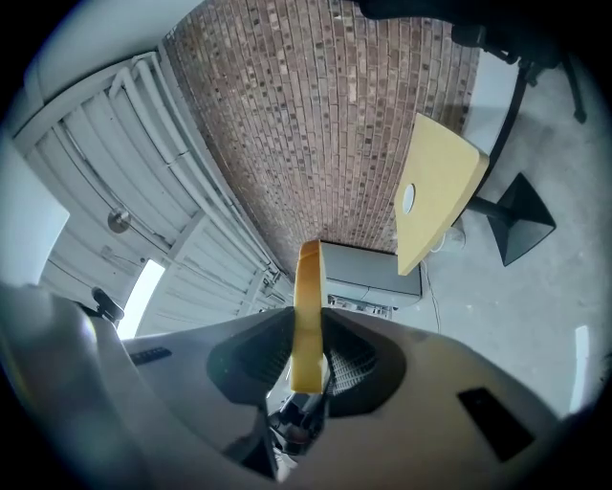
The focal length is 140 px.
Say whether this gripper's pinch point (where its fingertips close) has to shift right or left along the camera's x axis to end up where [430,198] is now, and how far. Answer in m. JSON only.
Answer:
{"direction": "right", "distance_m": 0.476}

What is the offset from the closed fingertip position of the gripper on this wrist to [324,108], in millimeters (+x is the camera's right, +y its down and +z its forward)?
(129, -962, 667)

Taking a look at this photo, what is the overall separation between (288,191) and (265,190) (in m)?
0.31

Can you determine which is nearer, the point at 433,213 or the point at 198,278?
the point at 433,213

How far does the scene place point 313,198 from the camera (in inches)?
60.31

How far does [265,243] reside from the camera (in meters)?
2.93

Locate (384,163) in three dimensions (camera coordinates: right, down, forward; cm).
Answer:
(61.0, -61.6, 96.7)

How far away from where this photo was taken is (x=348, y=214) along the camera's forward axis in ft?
5.15

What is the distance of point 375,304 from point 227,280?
8.803ft

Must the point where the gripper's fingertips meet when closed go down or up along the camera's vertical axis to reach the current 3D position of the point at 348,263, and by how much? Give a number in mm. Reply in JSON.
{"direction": "down", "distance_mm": 231}

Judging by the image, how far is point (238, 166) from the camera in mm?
1418

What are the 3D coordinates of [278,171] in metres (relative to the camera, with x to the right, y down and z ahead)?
(-0.282, -0.706, 1.354)

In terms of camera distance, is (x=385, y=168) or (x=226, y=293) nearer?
(x=385, y=168)

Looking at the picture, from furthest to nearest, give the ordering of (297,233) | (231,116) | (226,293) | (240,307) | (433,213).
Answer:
(240,307) → (226,293) → (297,233) → (231,116) → (433,213)

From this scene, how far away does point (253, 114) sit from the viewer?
2.961ft

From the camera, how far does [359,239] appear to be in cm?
189.1

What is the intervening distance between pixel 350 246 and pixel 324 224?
0.56 metres

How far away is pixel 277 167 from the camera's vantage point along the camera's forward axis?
51.77 inches

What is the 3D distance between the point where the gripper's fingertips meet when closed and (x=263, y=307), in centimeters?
459.7

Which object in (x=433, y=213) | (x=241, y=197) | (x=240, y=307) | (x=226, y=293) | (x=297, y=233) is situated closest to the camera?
(x=433, y=213)

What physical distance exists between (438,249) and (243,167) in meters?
2.07

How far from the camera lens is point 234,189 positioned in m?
1.77

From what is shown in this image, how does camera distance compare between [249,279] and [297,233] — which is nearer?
[297,233]

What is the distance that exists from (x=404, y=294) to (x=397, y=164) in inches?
57.03

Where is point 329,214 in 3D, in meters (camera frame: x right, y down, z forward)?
(0.265, -0.319, 1.665)

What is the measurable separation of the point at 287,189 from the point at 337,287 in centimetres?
136.4

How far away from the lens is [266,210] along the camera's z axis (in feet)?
6.45
